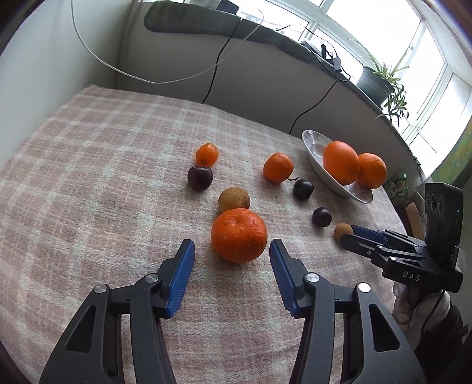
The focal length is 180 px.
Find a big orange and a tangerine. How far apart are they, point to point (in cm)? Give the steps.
Big orange: at (238, 231), depth ~ 11.7 cm
Tangerine: at (277, 167), depth ~ 19.7 cm
Difference across the image ~ 7.2 cm
Depth difference = 19.7 - 11.7 = 8.0 cm
Total distance = sqrt(difference across the image**2 + depth difference**2) = sqrt(7.2**2 + 8.0**2) = 10.8 cm
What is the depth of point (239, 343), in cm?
9.3
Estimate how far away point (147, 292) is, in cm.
6.5
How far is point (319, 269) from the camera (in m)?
0.159
